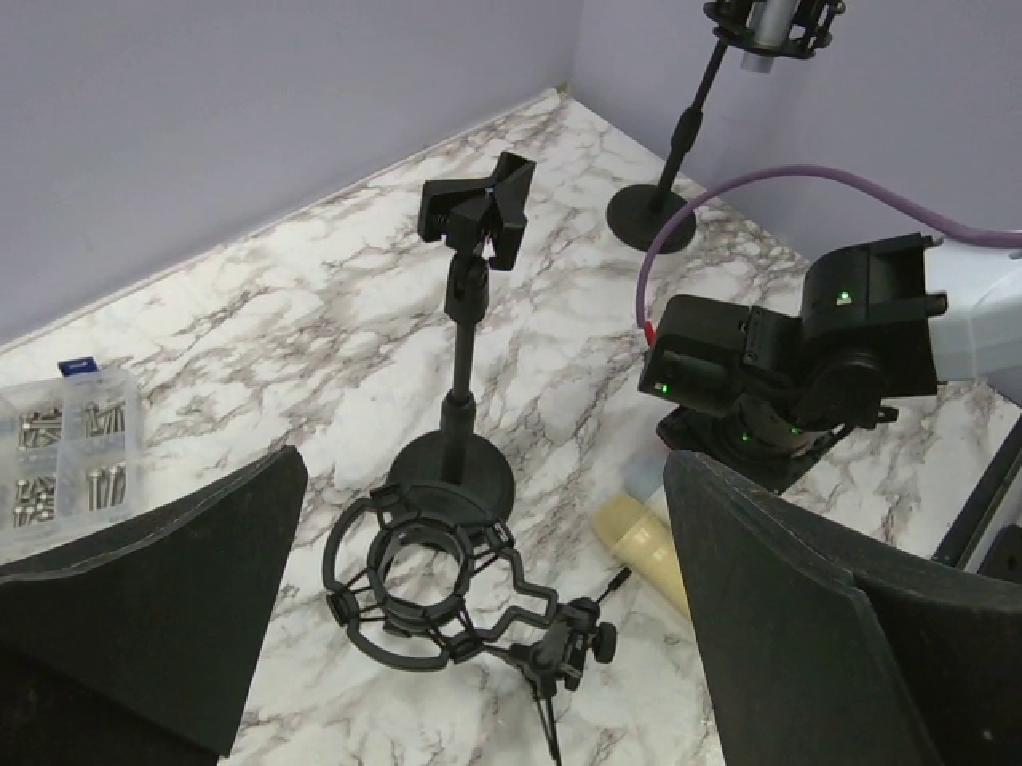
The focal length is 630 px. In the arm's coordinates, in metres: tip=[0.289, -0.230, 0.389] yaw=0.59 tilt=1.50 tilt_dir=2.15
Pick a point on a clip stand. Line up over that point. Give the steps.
Clip stand: at (473, 214)
Spot straight below the gripper: (458, 653)
Gap right in the picture ≈ -0.006 m, ignoring height (the point only appears right of the landing spot because of the viewpoint)
Gap up in the picture ≈ 0.154 m
Picture right, in the arm's axes = (cos(yaw), sin(yaw)) = (cos(0.59), sin(0.59)) = (0.831, 0.556)
Picture up, in the arm's axes = (-sin(yaw), cos(yaw)) = (-0.556, 0.831)
Move = gap right × picture right + gap up × picture up = -0.006 × (0.831, 0.556) + 0.154 × (-0.556, 0.831) = (-0.091, 0.125) m
New position = tip + move = (0.289, -0.230) + (-0.091, 0.125) = (0.198, -0.105) m
Distance to move = √((-0.091)² + 0.125²) = 0.155 m
Lined up already (within 0.02 m)? 0.155 ≥ 0.02, so no
